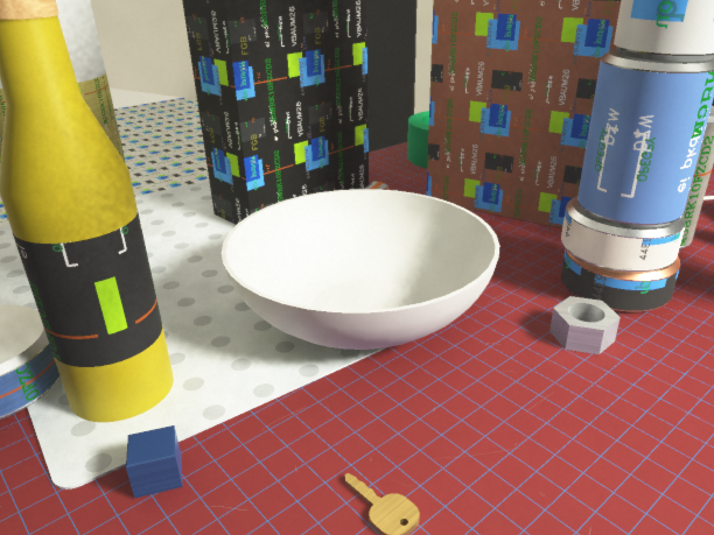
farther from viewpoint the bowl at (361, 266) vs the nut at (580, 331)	the bowl
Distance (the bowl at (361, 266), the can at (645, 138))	23.3 centimetres
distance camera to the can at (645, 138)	37.7 centimetres
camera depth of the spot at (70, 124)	28.8 centimetres
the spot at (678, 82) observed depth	35.7 centimetres
